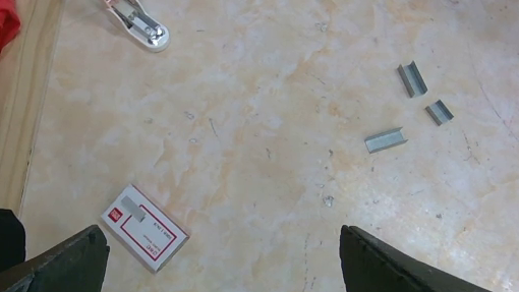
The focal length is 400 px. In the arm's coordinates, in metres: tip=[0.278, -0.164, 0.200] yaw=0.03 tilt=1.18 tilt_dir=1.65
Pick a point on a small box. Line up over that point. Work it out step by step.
Small box: pixel (153, 238)
Going straight down, the gripper lands at: (254, 278)
Offset right in the image: about -0.081 m
Offset up in the image: about 0.030 m
Image right, in the arm's axes = (cos(yaw), sin(yaw)) = (cos(0.03), sin(0.03)) = (1.000, 0.030)
Image up, in the arm's axes = (-sin(yaw), cos(yaw)) = (-0.030, 1.000)
Move = offset right * image right + offset up * image up = -0.081 * (1.000, 0.030) + 0.030 * (-0.030, 1.000) = (-0.082, 0.028) m
New position = tip + move = (0.278, -0.164) + (-0.082, 0.028) = (0.196, -0.136) m
Distance to move = sqrt((-0.082)^2 + 0.028^2) = 0.087 m
Lined up before moving (within 0.02 m)? 0.087 >= 0.02, so no
